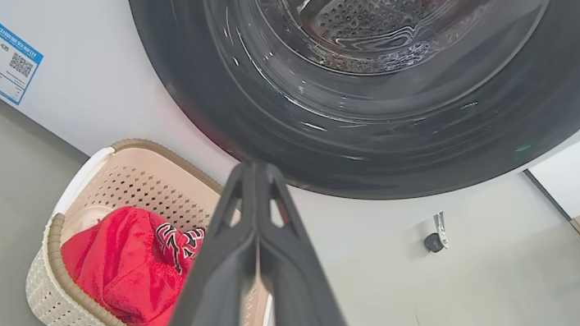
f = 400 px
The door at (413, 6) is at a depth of 43.1 centimetres.
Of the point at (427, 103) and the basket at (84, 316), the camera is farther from the point at (427, 103).
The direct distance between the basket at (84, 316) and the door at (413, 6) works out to 44.9 centimetres.
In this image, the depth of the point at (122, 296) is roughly 39.0 centimetres.
